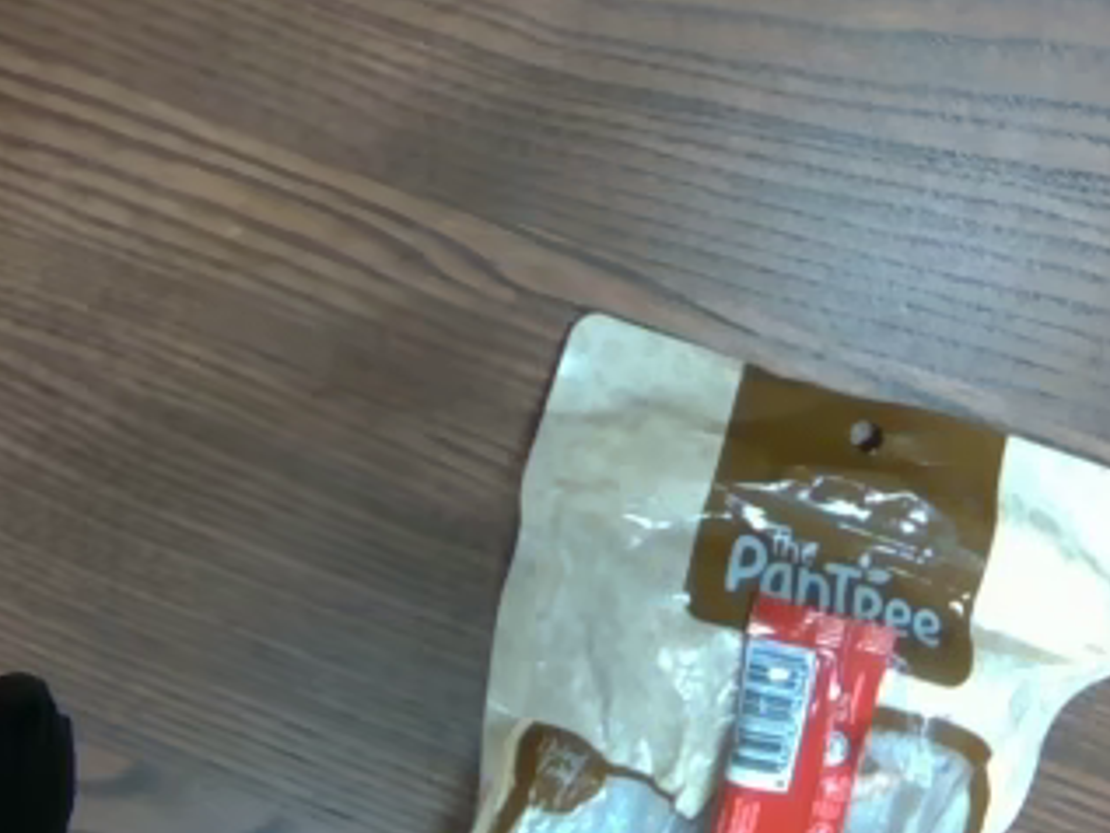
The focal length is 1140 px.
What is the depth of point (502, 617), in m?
0.278
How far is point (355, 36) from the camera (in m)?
0.286
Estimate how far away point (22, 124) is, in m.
0.286
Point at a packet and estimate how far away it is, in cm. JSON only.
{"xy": [737, 484], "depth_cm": 27.0}
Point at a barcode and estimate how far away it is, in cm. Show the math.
Position in the image: (775, 666)
Edge pixels: (760, 790), (783, 645)
Size in pixels = √((783 − 760)² + (790 − 645)²) = 147 px
Actual size ≈ 3.3 cm
Distance = focal length × actual size ÷ size in pixels = 1140 × 3.3 ÷ 147 = 25.6 cm
